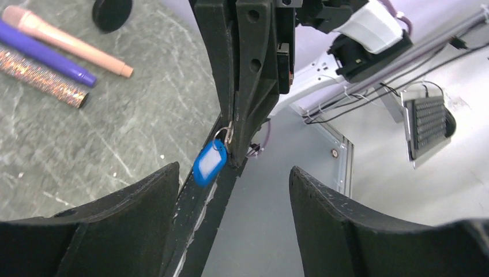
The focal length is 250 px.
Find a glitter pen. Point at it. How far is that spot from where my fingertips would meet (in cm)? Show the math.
Where the fingertips would meet: at (233, 169), depth ≈ 14.9 cm
Glitter pen: at (19, 66), depth ≈ 44.1 cm
Forward = object depth − fingertip depth = 44.1 − 14.9 = 29.2 cm
Right of the fingertips ≈ -39.6 cm
Down from the fingertips ≈ -14.9 cm
Straight-line distance = √(forward² + right² + down²) = √(29.2² + (-39.6)² + (-14.9)²) = 51.4 cm
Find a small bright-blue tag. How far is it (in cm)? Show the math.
Location: (211, 160)
Edge pixels: (195, 181), (223, 145)
Size in pixels = √((223 − 195)² + (181 − 145)²) = 46 px
Physical size ≈ 3.6 cm
Distance from the camera = focal length × physical size / size in pixels = 250 × 3.6 / 46 = 19.6 cm
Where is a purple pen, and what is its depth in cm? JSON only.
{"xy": [14, 38], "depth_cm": 45.7}
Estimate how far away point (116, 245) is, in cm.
7.7
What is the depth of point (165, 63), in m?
0.670
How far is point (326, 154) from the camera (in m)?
0.943
